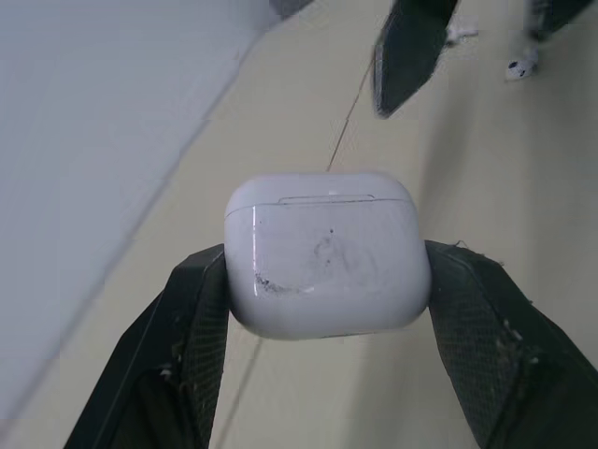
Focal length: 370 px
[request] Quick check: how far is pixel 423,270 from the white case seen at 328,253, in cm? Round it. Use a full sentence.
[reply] The distance separating pixel 423,270 and the white case seen at 328,253 is roughly 2 centimeters.
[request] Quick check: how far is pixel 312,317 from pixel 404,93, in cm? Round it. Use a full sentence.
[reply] The distance separating pixel 312,317 and pixel 404,93 is roughly 10 centimeters.
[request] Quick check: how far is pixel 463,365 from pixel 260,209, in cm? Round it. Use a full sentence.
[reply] The distance separating pixel 463,365 and pixel 260,209 is roughly 6 centimeters.
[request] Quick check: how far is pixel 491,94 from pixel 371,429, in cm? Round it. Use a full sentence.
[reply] The distance separating pixel 491,94 and pixel 371,429 is roughly 23 centimeters.
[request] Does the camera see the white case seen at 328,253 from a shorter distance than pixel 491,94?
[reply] Yes.
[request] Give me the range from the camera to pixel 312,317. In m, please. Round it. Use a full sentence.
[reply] The depth of pixel 312,317 is 0.08 meters.
